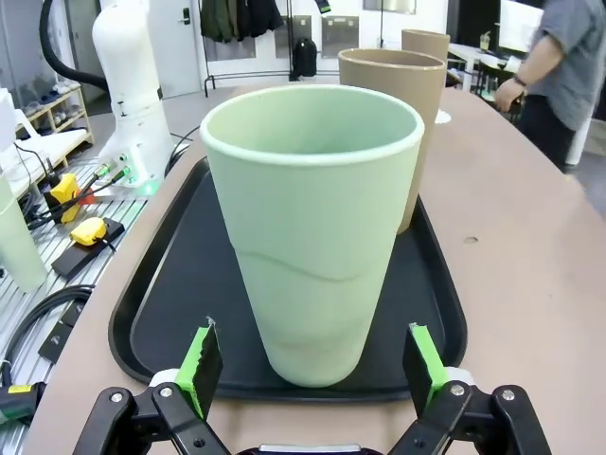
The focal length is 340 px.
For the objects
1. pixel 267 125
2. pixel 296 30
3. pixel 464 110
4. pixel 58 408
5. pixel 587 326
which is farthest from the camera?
pixel 296 30

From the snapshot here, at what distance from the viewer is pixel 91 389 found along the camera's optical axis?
197 mm

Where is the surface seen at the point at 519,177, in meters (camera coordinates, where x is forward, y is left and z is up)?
(0.411, -0.302, 0.085)

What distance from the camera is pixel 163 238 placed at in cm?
31.5

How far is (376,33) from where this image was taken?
3.37 m

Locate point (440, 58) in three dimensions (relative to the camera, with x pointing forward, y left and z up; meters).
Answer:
(0.479, -0.224, 0.296)

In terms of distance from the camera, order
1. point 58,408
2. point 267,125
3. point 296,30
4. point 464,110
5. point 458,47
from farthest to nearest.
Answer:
point 296,30 → point 458,47 → point 464,110 → point 58,408 → point 267,125

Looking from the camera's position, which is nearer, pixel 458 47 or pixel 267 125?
pixel 267 125

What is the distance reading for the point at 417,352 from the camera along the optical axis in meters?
0.12

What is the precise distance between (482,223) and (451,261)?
8.0 centimetres

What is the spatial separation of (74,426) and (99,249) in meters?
0.42

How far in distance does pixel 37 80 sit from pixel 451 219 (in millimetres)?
3593

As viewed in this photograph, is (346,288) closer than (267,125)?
Yes

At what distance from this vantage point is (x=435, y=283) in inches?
10.46

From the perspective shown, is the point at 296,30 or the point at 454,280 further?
the point at 296,30

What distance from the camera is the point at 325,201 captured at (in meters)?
0.10

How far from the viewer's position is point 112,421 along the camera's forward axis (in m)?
0.07

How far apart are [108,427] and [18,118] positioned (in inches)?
44.20

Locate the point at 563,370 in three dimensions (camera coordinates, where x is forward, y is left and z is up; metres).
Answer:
(0.194, -0.198, -0.100)

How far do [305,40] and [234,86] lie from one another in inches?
41.50

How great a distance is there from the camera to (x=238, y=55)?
3580mm

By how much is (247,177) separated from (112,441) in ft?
0.28

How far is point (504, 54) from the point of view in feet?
7.80
